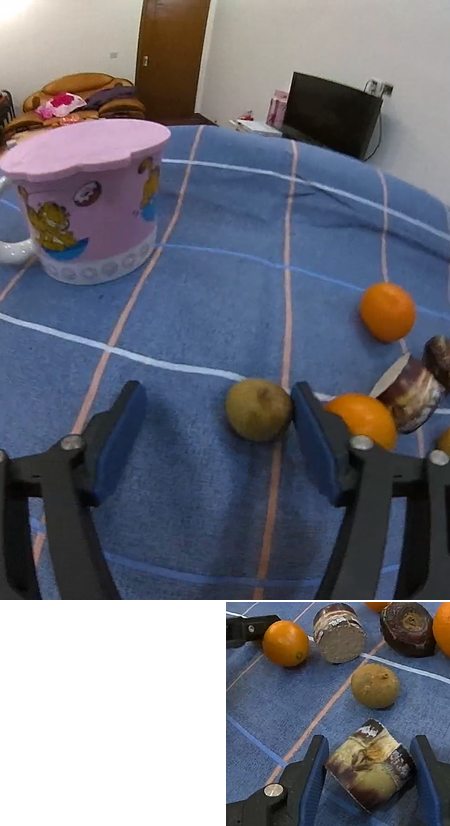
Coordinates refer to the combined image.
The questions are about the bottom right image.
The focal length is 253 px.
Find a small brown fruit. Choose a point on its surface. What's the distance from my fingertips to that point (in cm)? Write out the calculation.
Where the fingertips would meet: at (369, 746), depth ≈ 12.9 cm
Small brown fruit: at (375, 685), depth ≈ 13.5 cm
Ahead = object depth − fingertip depth = 13.5 − 12.9 = 0.6 cm
Right of the fingertips ≈ 0.3 cm
Down from the fingertips ≈ -3.2 cm
Total distance = √(ahead² + right² + down²) = √(0.6² + 0.3² + (-3.2)²) = 3.3 cm
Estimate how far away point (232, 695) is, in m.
0.18
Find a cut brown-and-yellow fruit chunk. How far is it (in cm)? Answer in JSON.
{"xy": [371, 774], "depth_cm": 9.3}
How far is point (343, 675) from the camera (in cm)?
17.1
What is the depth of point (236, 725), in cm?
15.9
